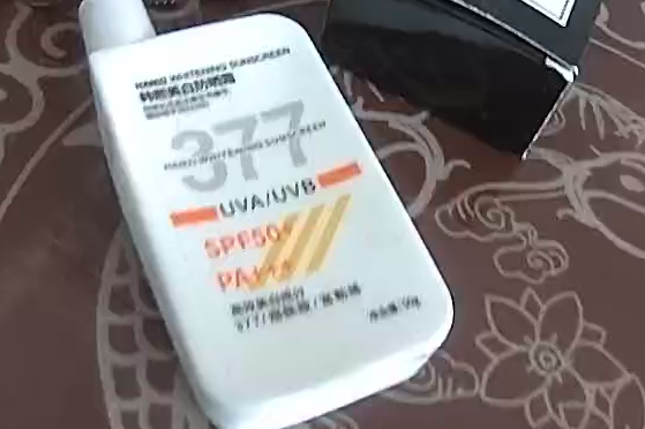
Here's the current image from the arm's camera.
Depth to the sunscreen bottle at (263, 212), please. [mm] 131
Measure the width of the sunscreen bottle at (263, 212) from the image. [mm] 50
